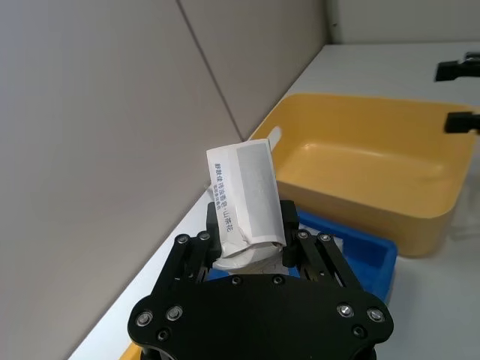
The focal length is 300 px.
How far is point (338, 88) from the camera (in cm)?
75.5
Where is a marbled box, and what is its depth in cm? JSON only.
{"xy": [244, 188], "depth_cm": 15.5}
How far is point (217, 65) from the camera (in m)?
0.583
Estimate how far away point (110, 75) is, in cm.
39.9
